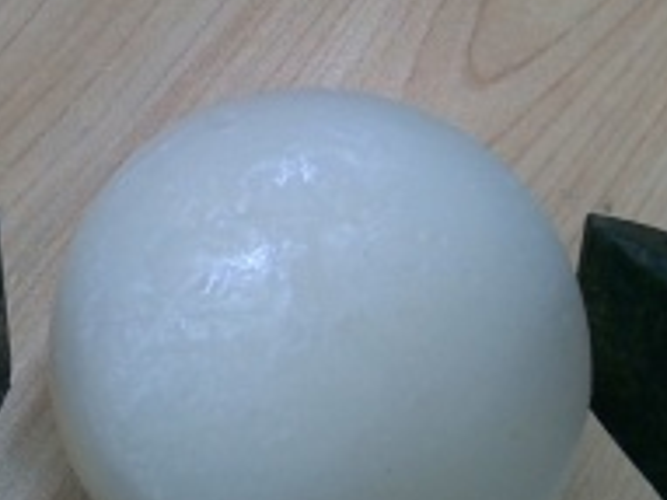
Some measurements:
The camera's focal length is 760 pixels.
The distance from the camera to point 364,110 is eight centimetres.
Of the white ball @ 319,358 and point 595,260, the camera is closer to the white ball @ 319,358.
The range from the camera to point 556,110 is fourteen centimetres.
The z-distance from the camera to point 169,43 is fourteen centimetres.
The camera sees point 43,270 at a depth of twelve centimetres.
